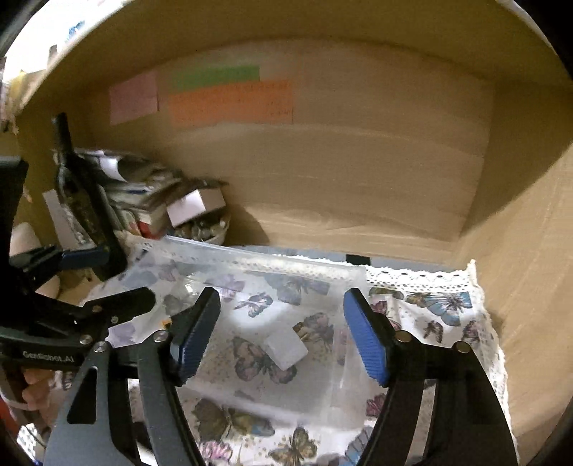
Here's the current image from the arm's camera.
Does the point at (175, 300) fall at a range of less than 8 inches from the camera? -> no
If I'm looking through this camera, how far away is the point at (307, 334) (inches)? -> 9.3 inches
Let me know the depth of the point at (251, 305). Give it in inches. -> 10.7 inches
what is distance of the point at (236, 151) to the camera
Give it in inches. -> 12.8 inches
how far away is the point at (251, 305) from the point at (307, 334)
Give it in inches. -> 3.2 inches
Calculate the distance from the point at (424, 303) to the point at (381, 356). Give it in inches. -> 10.4 inches
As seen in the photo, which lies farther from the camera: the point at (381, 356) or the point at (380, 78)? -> the point at (380, 78)
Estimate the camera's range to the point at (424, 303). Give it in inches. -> 10.2 inches
